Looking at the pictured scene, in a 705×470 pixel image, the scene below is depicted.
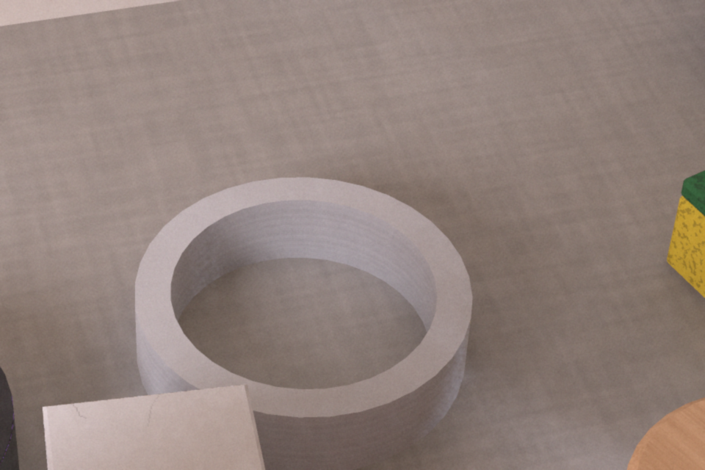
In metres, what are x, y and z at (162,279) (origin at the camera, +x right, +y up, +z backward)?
(-0.054, -0.013, -0.583)

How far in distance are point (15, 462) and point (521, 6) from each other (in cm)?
27.5

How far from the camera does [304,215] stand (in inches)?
24.18

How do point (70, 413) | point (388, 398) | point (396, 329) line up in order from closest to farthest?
1. point (70, 413)
2. point (388, 398)
3. point (396, 329)

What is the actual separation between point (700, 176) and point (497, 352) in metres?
0.081

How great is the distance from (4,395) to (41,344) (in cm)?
6.0

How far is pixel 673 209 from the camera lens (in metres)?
0.650

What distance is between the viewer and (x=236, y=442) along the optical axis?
50.4 cm

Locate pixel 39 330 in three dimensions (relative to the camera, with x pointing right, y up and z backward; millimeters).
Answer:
(-92, -28, -599)

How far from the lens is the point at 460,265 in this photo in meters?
0.593

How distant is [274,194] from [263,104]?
0.075 metres

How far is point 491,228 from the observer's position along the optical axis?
64.0 centimetres

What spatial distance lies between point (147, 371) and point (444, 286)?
88 millimetres

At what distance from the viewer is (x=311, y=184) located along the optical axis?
615 mm

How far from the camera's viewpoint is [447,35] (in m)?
0.710

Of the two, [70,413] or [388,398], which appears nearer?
[70,413]

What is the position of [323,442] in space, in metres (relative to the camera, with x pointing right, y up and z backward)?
(-0.008, -0.056, -0.555)

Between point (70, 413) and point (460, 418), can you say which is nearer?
point (70, 413)

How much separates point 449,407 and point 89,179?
14.4 centimetres

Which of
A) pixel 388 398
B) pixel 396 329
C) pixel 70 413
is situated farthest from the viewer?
pixel 396 329

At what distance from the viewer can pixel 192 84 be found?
684 millimetres

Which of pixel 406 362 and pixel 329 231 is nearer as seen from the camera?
pixel 406 362

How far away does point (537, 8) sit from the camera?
2.374ft
